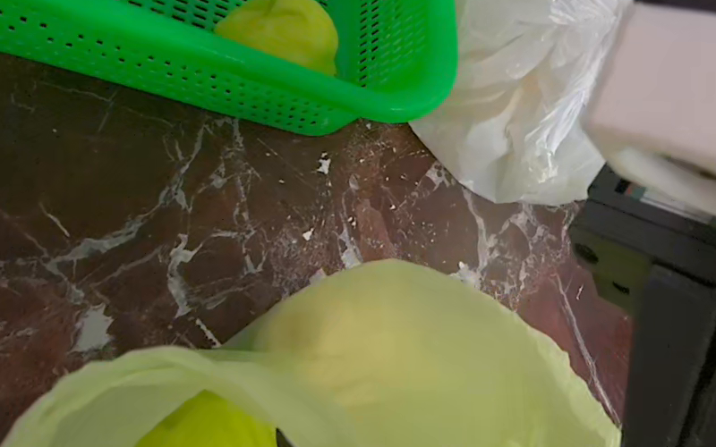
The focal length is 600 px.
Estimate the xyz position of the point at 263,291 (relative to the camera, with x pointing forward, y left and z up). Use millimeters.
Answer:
(380, 48, -35)

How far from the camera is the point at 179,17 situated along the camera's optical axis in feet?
1.355

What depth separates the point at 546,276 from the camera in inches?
19.15

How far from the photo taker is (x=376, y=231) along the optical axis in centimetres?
42.9

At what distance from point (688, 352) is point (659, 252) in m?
0.024

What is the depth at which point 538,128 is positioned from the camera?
409mm

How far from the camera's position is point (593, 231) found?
5.91 inches

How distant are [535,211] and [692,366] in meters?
0.398

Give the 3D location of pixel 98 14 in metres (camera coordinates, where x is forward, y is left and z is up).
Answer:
(0.284, 0.104, 0.084)

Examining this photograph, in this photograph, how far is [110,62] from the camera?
1.135 ft

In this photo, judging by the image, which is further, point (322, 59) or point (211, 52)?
point (322, 59)

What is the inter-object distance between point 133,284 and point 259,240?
68 mm

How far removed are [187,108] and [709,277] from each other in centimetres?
33.5

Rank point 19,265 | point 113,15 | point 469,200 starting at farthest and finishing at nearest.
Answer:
point 469,200 > point 19,265 > point 113,15

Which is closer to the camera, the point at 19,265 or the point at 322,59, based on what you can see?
the point at 19,265

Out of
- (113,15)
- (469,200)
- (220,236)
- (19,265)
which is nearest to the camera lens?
(113,15)

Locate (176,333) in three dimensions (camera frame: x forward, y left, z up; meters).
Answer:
(0.352, 0.085, -0.050)

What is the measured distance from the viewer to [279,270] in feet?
1.275

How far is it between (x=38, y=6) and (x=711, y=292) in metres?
0.274

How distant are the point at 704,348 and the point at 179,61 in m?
0.288

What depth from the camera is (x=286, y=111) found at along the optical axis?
1.258ft

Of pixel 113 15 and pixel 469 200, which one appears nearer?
pixel 113 15

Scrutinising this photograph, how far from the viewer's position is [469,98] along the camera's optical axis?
0.412 meters
